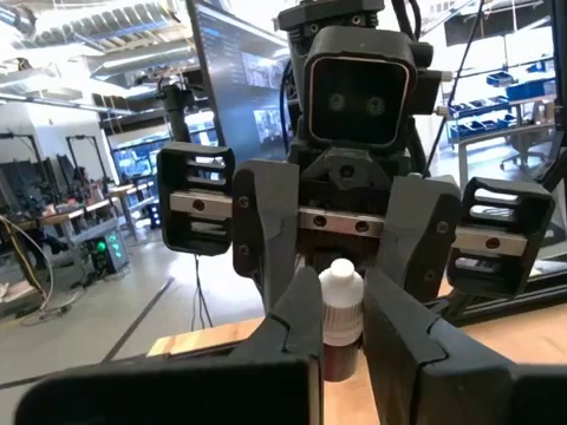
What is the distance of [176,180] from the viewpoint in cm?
19.7

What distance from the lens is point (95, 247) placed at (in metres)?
4.583

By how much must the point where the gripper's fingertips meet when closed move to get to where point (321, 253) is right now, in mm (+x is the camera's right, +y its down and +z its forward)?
(3, 1, 89)

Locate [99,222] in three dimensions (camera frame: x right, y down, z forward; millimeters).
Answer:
(-2284, 128, 4904)

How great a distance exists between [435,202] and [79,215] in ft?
16.539

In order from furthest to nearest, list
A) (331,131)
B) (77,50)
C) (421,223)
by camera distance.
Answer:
(77,50) > (331,131) > (421,223)

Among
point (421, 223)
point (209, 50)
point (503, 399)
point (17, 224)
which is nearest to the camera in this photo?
point (503, 399)

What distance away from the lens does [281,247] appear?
152mm

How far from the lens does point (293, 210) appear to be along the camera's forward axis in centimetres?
16.2

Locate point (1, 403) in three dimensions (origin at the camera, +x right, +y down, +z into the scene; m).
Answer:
(-1.644, 1.118, 2.311)

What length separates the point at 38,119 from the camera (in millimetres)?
5096

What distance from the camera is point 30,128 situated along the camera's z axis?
198.58 inches

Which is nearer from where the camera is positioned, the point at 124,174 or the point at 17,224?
the point at 17,224

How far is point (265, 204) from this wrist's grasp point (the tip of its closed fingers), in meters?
0.065

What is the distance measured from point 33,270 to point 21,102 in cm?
227.7

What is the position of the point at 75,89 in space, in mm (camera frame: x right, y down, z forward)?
(-2672, -1586, 5070)

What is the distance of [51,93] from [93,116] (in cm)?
52.6

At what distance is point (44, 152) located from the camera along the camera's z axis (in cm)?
501.3

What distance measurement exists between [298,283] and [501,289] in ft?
0.456

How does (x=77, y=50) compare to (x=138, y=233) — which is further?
(x=138, y=233)

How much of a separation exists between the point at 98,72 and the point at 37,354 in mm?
3655

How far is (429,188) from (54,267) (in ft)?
15.860

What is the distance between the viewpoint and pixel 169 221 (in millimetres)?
201

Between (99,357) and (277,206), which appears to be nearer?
(277,206)

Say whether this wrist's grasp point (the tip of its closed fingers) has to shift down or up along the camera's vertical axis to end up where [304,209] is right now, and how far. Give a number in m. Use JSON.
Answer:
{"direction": "up", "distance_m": 0.022}

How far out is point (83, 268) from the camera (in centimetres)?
431.6

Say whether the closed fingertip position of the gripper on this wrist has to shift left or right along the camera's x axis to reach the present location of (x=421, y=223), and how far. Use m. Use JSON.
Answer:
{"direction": "right", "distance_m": 0.042}
